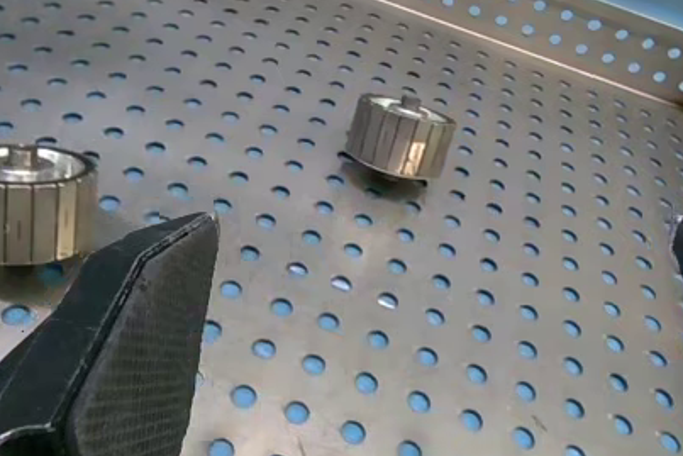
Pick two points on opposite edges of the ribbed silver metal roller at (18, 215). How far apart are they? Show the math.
Physical span ≈ 2.9 cm
Edges: (18, 146), (18, 263)
Apparent span = 263 − 146 = 117 px
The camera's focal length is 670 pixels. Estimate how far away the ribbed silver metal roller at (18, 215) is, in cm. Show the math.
Distance = focal length × physical span / apparent span = 670 × 2.9 / 117 = 16.6 cm
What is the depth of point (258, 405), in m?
0.161
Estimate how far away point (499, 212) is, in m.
0.247
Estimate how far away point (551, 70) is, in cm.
35.1
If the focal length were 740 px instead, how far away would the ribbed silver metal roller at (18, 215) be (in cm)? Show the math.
Distance = focal length × physical span / apparent span = 740 × 2.9 / 117 = 18.3 cm
